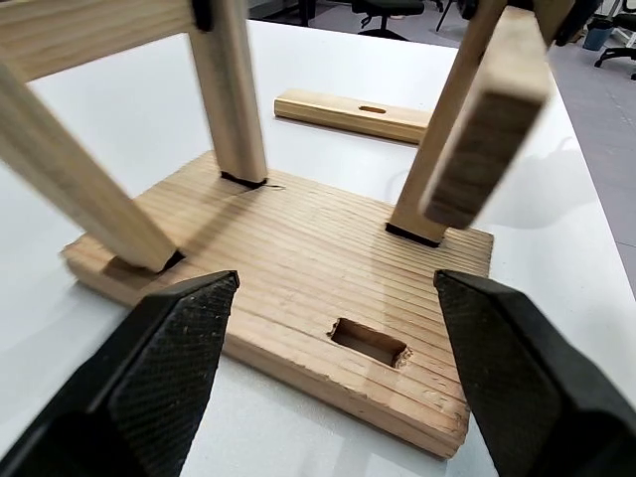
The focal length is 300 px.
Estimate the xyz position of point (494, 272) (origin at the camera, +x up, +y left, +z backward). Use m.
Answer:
(-0.011, -0.120, -0.218)

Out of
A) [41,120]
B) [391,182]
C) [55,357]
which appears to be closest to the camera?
[41,120]

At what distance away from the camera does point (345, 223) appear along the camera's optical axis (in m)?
0.210

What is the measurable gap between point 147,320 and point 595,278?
279 millimetres

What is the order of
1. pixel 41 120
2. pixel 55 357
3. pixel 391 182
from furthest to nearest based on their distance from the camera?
pixel 391 182 > pixel 55 357 > pixel 41 120

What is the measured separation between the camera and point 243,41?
0.596ft

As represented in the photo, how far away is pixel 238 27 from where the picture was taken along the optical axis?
176mm

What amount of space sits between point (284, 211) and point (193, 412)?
0.160 meters

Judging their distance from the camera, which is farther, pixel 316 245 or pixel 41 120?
pixel 316 245

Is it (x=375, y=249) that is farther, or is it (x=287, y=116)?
(x=287, y=116)

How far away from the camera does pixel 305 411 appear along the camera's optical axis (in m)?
0.150

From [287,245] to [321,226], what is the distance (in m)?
0.030

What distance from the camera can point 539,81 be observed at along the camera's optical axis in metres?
0.081

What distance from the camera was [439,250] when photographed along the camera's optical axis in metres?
0.197

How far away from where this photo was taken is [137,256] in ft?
0.533

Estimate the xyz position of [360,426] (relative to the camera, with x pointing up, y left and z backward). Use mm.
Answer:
(-82, -16, -147)

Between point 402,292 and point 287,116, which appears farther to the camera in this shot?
point 287,116

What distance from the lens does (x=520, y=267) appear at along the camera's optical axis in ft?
0.727

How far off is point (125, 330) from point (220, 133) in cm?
18.7

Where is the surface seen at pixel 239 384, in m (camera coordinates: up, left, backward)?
(-0.066, 0.046, -0.157)

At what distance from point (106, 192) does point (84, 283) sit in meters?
0.088

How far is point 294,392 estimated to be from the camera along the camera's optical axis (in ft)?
0.513

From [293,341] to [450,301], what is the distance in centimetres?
8.6
